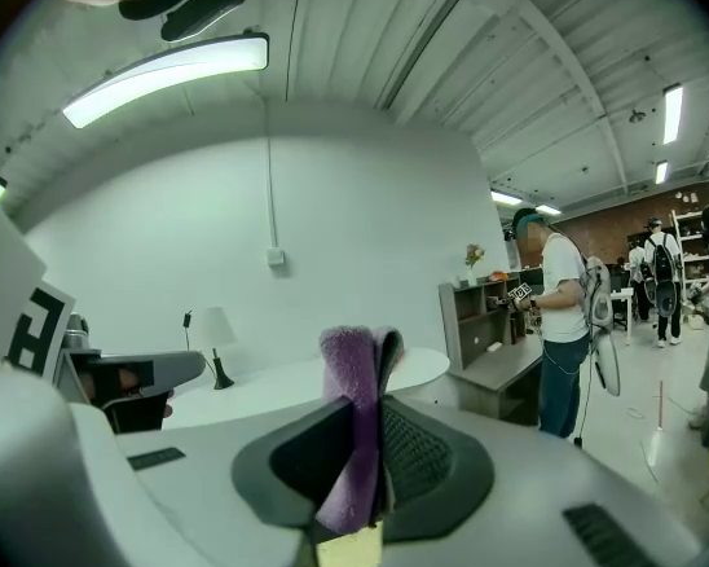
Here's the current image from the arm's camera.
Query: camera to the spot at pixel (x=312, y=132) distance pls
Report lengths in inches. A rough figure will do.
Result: 47 in
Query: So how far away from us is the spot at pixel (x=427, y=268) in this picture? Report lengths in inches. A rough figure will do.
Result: 51 in
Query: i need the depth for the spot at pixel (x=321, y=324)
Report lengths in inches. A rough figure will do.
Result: 42 in
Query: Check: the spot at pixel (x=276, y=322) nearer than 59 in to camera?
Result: yep
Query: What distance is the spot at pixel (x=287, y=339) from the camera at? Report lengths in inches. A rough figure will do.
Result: 40 in
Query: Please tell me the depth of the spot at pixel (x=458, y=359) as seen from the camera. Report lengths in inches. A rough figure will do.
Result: 46 in
